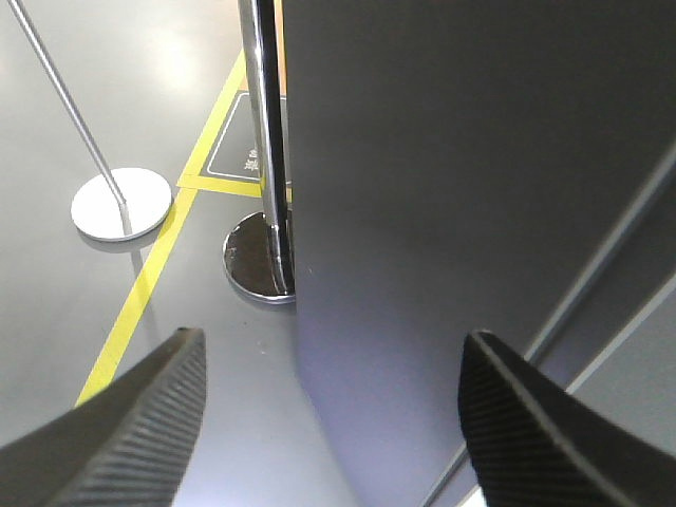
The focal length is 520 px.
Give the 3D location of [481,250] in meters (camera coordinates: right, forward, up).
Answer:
(0.103, 0.370, -0.011)

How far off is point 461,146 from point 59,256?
1.365 meters

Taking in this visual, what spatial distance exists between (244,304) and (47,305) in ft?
1.629

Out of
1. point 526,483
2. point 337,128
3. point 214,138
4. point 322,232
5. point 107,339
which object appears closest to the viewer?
point 526,483

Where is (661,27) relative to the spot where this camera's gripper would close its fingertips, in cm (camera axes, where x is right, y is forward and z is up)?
(12.1, 7.4, 10.7)

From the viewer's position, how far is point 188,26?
216.7 cm

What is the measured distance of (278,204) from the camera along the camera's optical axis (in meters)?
1.234

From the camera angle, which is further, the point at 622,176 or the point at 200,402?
the point at 622,176

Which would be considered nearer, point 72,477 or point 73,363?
point 72,477

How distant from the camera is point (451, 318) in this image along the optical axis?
0.439m

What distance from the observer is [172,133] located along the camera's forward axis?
68.98 inches

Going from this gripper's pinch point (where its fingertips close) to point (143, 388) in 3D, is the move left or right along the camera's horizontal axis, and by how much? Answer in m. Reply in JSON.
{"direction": "left", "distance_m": 0.032}

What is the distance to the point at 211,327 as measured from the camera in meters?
1.293

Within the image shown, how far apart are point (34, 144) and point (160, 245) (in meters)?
0.645

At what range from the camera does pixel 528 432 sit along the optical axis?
85 millimetres

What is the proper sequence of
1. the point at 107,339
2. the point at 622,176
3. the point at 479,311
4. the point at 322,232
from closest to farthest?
1. the point at 622,176
2. the point at 479,311
3. the point at 322,232
4. the point at 107,339

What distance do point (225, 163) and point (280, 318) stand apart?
59.9 cm

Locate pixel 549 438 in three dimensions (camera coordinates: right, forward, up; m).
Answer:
(0.031, 0.077, -0.030)

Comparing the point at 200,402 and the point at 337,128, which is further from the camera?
the point at 337,128

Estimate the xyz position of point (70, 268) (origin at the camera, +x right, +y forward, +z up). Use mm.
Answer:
(-708, 1405, -89)

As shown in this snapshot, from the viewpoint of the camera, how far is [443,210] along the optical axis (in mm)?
396

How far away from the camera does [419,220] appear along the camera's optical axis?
16.98 inches

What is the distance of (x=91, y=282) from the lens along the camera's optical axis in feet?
4.517

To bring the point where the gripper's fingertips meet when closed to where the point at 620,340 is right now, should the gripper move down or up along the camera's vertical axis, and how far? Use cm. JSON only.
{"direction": "down", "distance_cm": 2.5}

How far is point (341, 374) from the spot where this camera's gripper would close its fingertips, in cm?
72.6

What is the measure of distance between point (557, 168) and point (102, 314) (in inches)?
50.29

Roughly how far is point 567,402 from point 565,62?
0.207m
